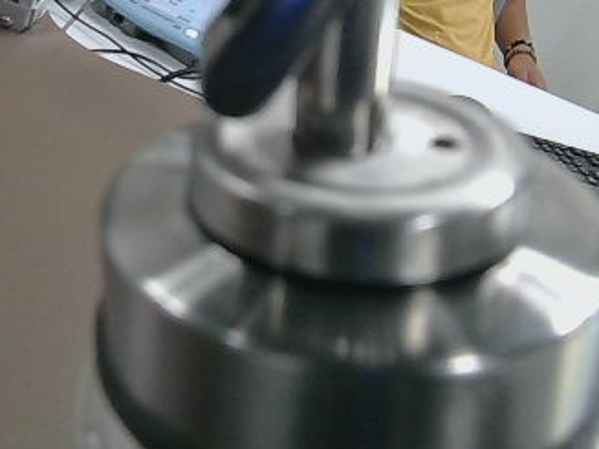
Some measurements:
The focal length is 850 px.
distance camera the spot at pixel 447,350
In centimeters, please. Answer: Roughly 17.3 centimeters.
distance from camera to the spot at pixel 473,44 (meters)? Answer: Depth: 1.617 meters.
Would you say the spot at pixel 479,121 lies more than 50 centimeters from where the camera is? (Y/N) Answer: N
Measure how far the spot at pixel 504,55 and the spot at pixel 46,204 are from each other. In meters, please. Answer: I get 1.461 meters.
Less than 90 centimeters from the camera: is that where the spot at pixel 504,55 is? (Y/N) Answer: N
